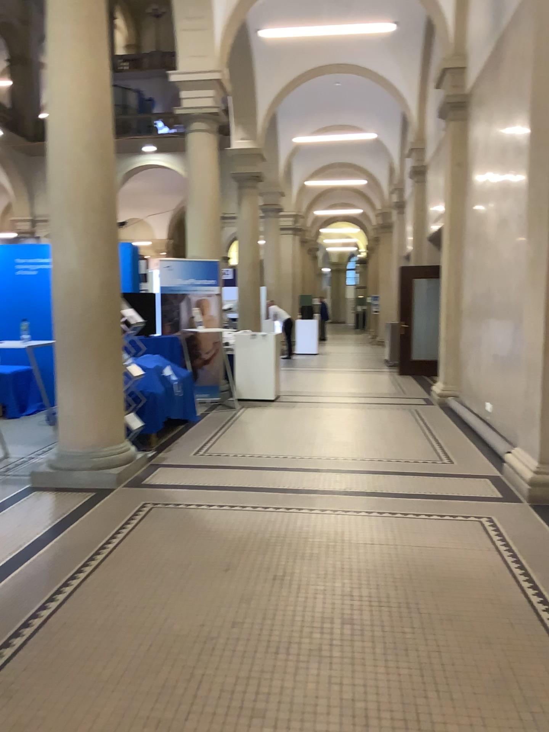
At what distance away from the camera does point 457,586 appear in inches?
119

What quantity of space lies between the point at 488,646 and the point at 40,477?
11.7 feet

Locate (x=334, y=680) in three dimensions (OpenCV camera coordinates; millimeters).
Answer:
(233, 1226, 2307)

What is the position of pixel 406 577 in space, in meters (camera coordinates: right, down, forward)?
(0.68, 1.13, 3.13)

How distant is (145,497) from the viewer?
14.5 feet

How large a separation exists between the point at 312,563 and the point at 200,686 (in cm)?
115

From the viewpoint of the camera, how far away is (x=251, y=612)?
9.18 ft

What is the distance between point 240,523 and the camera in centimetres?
392

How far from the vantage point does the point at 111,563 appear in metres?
3.32

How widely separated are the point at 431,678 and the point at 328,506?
1.95 m

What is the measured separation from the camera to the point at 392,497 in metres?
4.41

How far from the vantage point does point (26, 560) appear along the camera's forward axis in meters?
3.37

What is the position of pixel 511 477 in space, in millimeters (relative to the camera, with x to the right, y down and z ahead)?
(1863, 934, 4742)

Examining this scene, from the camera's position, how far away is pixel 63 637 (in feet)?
8.52

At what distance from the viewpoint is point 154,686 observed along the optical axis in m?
2.27
